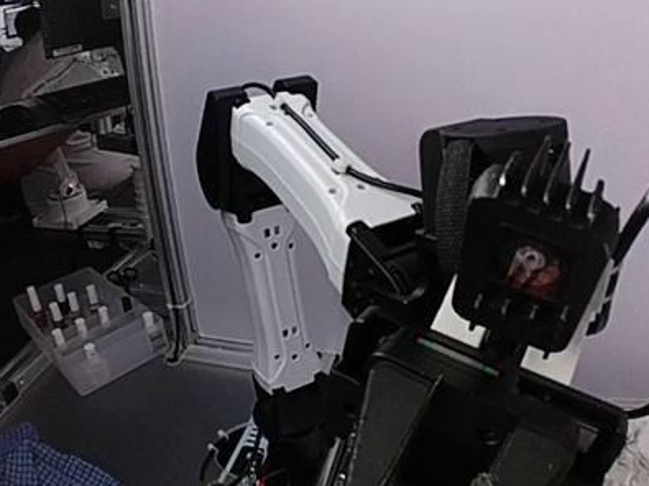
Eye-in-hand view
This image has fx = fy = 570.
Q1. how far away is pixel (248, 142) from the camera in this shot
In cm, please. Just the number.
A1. 42.3

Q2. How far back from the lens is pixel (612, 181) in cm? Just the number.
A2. 63.8

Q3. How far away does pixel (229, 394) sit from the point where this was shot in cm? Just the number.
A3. 78.7

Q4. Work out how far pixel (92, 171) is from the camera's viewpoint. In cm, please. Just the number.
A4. 140.7

